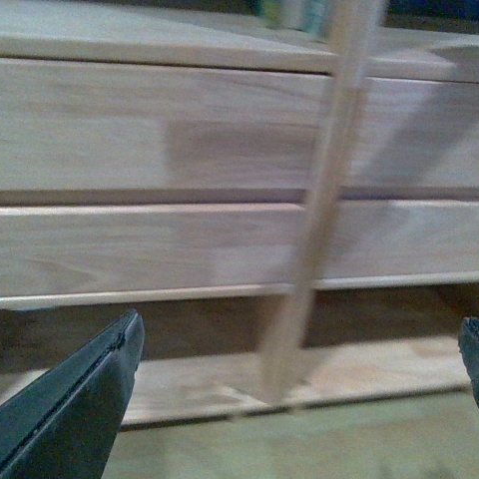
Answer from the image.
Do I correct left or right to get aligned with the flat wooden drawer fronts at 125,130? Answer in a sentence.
Relative to my fingers, the flat wooden drawer fronts at 125,130 is on my left.

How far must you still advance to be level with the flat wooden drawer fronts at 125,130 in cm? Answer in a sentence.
Measured along the approach axis, the fingertips are short of the flat wooden drawer fronts at 125,130 by 31 centimetres.

